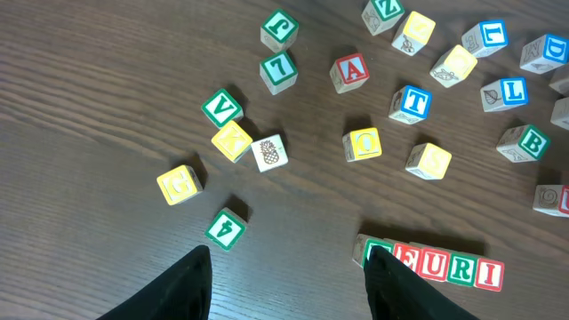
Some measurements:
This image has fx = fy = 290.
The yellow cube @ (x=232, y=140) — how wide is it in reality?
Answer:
Measured across, the yellow cube @ (x=232, y=140) comes to 0.033m.
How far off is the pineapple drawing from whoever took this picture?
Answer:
From where the picture was taken, the pineapple drawing is about 0.287m away.
